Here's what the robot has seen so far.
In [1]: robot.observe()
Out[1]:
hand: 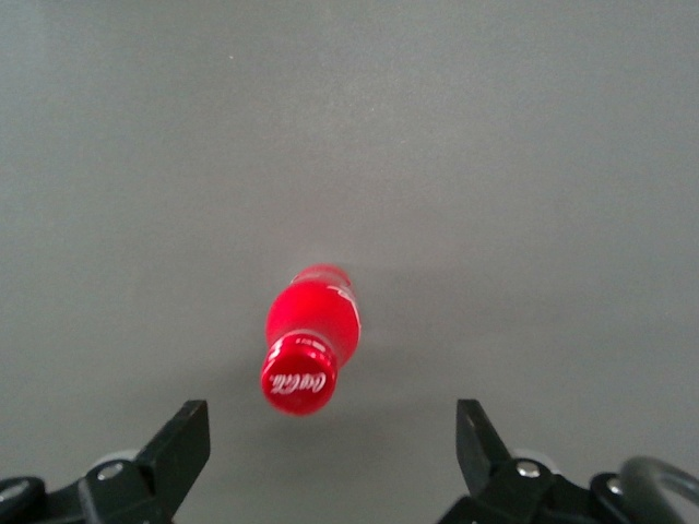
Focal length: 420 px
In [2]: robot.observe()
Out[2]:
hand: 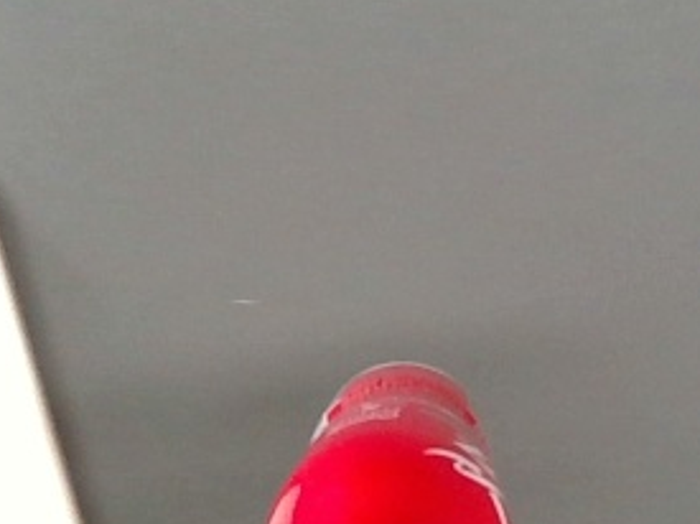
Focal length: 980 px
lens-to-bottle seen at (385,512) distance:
169 mm
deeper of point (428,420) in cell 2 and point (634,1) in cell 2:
point (634,1) in cell 2
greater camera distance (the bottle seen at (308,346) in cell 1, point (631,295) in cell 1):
point (631,295) in cell 1
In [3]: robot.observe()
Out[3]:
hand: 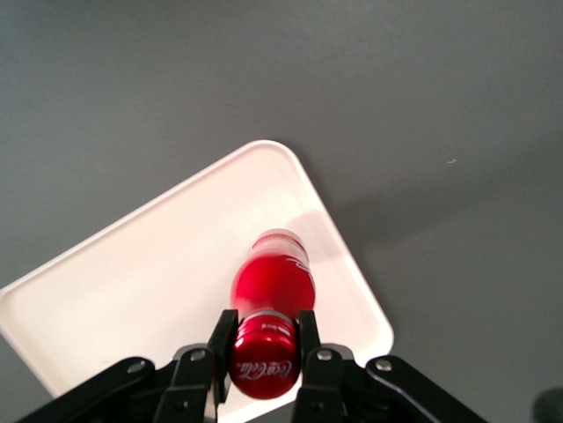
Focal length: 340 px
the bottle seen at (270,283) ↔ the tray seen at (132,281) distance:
257 mm
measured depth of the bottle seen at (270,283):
168 mm
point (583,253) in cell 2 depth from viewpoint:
529 mm
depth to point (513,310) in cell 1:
347 mm
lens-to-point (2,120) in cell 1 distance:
317 mm
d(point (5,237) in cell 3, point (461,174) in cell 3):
479 mm
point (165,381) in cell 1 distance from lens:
341 mm
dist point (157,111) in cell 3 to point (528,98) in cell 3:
352 mm
